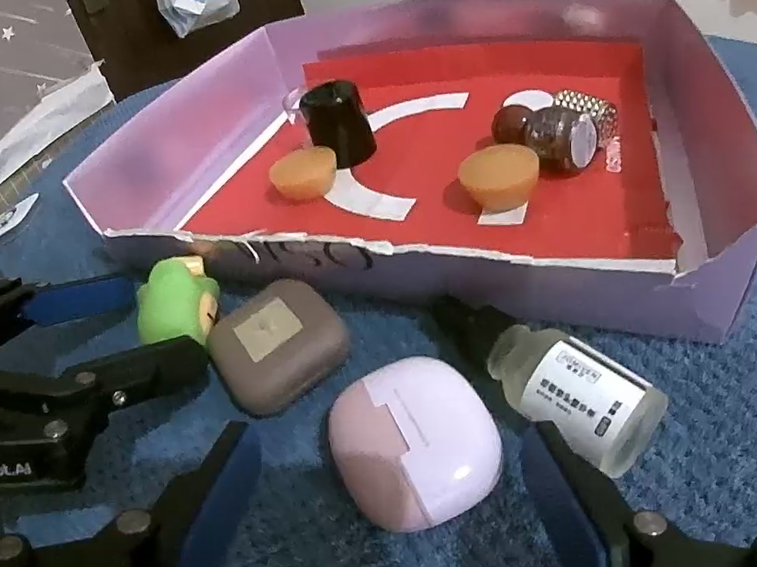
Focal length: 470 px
The estimated depth of the grey square case seen at (x=285, y=337) from the camera is 168 mm.
In this photo, of the green toy seen at (x=178, y=302) and the dropper bottle seen at (x=550, y=375), the more distant one is the green toy.
The width across the dropper bottle seen at (x=550, y=375) works out to 27 mm.
The grey square case seen at (x=285, y=337) has a width of 49 mm.
